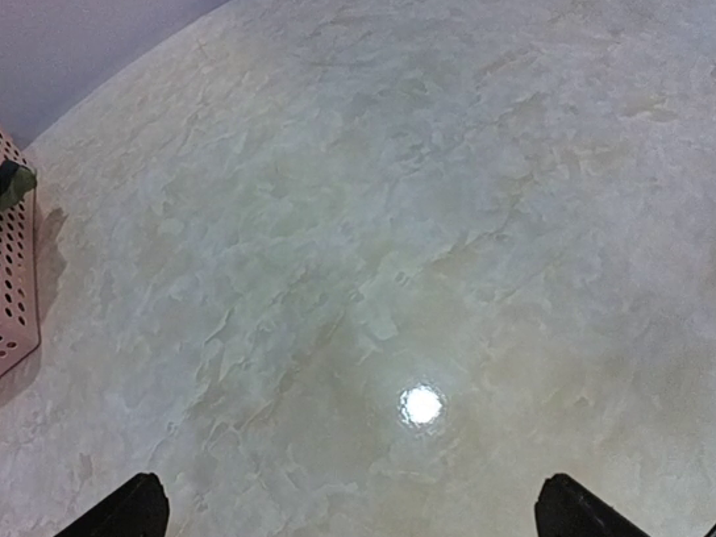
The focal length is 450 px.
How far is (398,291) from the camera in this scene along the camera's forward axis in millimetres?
253

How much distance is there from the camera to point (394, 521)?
19.3cm

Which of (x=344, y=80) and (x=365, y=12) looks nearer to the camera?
(x=344, y=80)

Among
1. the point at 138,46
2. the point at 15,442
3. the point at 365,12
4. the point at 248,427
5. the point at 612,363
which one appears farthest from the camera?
the point at 138,46

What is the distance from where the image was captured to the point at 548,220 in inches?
9.96

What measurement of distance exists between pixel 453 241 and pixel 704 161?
198 millimetres

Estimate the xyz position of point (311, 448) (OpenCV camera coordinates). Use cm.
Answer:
(-2.4, 9.4, 22.1)

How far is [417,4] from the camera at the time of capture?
1.313 ft

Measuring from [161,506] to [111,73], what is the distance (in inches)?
23.97

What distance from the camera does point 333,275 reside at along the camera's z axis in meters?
0.268

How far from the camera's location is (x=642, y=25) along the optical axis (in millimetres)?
325

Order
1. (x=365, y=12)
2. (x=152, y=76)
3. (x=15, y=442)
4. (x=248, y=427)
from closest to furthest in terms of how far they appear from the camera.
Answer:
(x=248, y=427) < (x=15, y=442) < (x=365, y=12) < (x=152, y=76)

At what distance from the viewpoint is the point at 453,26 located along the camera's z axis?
14.50 inches

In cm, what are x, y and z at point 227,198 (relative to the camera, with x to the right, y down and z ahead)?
(-9.8, -5.3, 32.2)

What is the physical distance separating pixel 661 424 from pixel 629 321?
2.30 inches

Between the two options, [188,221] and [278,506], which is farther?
[188,221]

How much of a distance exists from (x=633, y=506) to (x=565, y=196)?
0.183m

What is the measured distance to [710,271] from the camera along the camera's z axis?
21.0cm

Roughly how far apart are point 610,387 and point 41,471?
371 mm

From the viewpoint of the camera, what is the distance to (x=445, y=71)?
1.107 feet

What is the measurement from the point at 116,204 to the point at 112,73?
294 mm

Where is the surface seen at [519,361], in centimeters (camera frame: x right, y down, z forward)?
(8.3, 4.8, 21.8)

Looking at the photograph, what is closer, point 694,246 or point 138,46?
point 694,246
